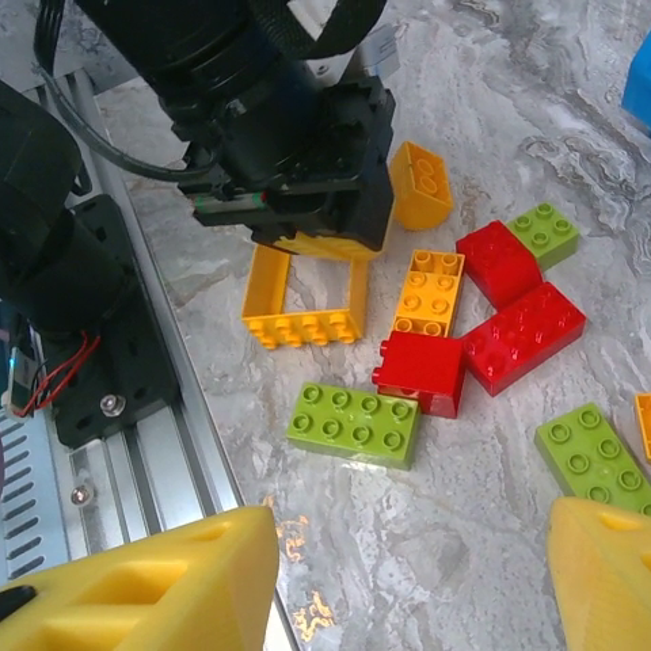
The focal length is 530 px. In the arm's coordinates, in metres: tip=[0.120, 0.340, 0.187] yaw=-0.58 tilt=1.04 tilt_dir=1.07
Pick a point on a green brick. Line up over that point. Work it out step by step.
Green brick: at (360, 426)
Spot straight below the gripper: (464, 618)
Error right in the picture: about -0.044 m
Error up in the picture: about 0.084 m
Picture right, in the arm's axes = (cos(yaw), sin(yaw)) = (cos(-0.58), sin(-0.58)) = (0.836, -0.548)
Picture up, in the arm's axes = (-sin(yaw), cos(yaw)) = (0.548, 0.836)
Move = error right * picture right + error up * picture up = -0.044 * (0.836, -0.548) + 0.084 * (0.548, 0.836) = (0.009, 0.094) m
Goal = tip + move = (0.120, 0.340) + (0.009, 0.094) = (0.129, 0.434) m
Length of the move = sqrt(0.009^2 + 0.094^2) = 0.094 m
Already lined up (within 0.02 m)? 0.094 >= 0.02, so no
